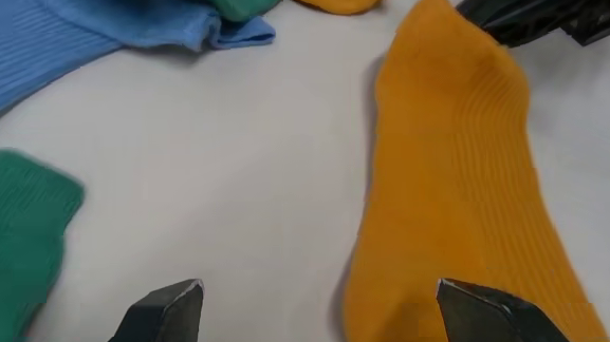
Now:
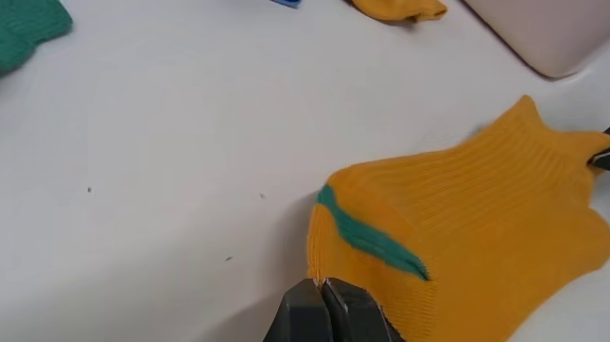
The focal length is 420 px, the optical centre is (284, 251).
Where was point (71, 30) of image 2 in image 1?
[86, 191]
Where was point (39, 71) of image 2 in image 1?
[84, 260]
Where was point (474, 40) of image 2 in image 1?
out of view
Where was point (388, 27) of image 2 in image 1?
[362, 19]
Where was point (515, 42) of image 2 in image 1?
out of view
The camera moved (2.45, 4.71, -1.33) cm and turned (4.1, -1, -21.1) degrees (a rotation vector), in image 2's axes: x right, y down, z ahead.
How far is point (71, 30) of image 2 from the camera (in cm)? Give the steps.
In image 1: (86, 191)
Lens distortion: small
Corrected for the turn = (86, 191) rotated by (-4.1, 1, 21.1) degrees = (126, 157)
Shift in y = 157 − 30 = 127 px
Pixels from centre = 157 − 251 = -94 px
Depth = (focal length × move down − pixels from centre × move ahead) ÷ shift = (420 × 4.71 − (-94) × (-1.33)) ÷ 127 = (1978.2 − 125.02) ÷ 127 = 1853.18 ÷ 127 = 14.6 cm
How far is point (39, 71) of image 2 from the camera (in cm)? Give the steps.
In image 1: (84, 260)
Lens distortion: small
Corrected for the turn = (84, 260) rotated by (-4.1, 1, 21.1) degrees = (98, 219)
Shift in y = 219 − 71 = 148 px
Pixels from centre = 219 − 251 = -32 px
Depth = (focal length × move down − pixels from centre × move ahead) ÷ shift = (420 × 4.71 − (-32) × (-1.33)) ÷ 148 = (1978.2 − 42.56) ÷ 148 = 1935.64 ÷ 148 = 13.1 cm
